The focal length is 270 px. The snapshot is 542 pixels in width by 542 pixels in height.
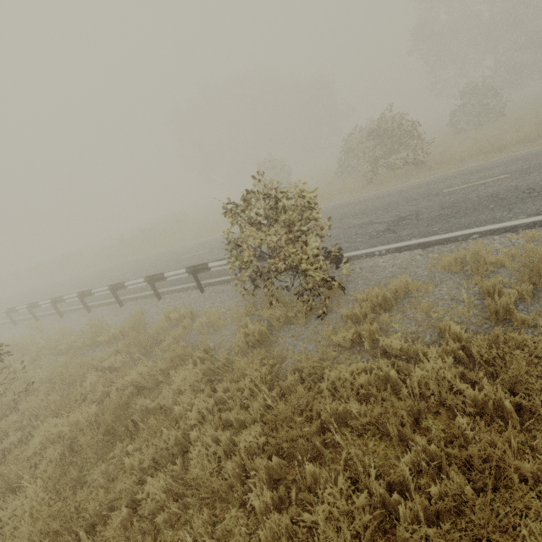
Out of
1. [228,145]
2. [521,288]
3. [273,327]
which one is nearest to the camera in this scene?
[521,288]

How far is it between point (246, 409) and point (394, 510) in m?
2.29

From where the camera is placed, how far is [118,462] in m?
4.07

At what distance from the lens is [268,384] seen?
4281 millimetres

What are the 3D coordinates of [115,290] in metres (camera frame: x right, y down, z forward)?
(-5.98, 0.77, 10.42)

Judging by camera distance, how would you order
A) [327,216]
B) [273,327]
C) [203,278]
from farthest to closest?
1. [327,216]
2. [203,278]
3. [273,327]

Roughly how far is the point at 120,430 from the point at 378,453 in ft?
12.6

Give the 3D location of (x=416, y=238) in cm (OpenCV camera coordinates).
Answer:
(366, -82, 683)

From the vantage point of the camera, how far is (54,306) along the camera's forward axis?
39.5ft

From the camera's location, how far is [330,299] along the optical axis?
19.1 feet

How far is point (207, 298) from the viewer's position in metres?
8.41

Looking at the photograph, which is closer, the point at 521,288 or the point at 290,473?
the point at 290,473

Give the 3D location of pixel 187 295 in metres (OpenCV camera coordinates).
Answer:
(-2.83, 0.85, 9.19)

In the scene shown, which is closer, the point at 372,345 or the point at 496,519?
the point at 496,519

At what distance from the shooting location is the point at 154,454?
362 cm

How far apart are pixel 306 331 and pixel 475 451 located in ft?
10.1

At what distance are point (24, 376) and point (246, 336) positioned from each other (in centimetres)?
584

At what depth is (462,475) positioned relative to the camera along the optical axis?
2.38 metres

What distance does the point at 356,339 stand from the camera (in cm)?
443

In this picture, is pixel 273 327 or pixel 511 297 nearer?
pixel 511 297
